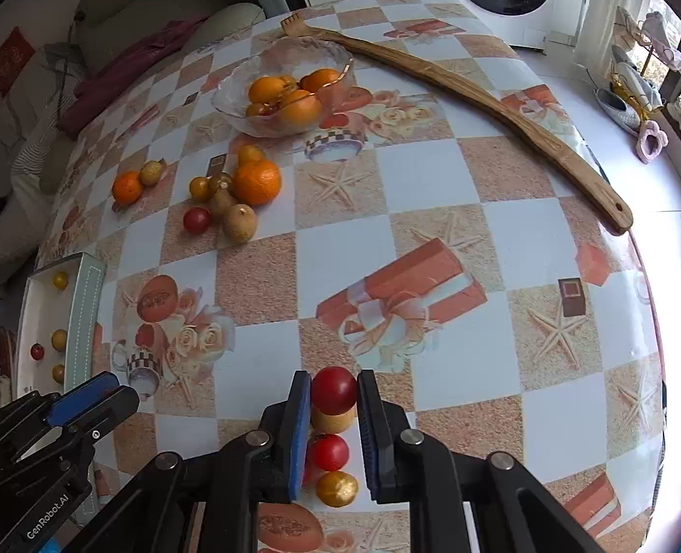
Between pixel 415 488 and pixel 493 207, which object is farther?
pixel 493 207

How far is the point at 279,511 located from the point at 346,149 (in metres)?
0.27

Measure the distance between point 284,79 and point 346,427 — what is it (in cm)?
29.8

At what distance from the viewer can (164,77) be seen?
372mm

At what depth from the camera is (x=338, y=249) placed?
0.655 feet

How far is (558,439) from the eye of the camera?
12.7 cm

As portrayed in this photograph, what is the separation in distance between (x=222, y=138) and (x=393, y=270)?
0.22 m

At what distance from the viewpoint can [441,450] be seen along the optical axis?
0.207 ft

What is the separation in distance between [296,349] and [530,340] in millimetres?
147

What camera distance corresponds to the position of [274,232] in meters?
0.22

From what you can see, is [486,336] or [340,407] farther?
[486,336]

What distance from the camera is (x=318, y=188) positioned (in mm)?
220

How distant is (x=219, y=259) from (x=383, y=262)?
123 millimetres

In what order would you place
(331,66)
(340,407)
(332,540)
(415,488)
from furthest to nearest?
(331,66) > (332,540) > (340,407) > (415,488)

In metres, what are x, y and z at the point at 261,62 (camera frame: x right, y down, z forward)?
(-0.078, -0.222, 0.244)

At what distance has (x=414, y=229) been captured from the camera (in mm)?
193

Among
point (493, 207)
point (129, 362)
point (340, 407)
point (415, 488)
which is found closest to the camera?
point (415, 488)

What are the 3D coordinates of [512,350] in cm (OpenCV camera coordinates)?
(10.3, 4.1, 15.5)

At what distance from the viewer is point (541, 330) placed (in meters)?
0.15

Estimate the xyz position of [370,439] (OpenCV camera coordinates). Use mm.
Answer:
(9, 44, 73)

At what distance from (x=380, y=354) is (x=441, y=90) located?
0.24 metres

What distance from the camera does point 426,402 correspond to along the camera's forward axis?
15.7cm

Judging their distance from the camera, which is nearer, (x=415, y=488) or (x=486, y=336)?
(x=415, y=488)
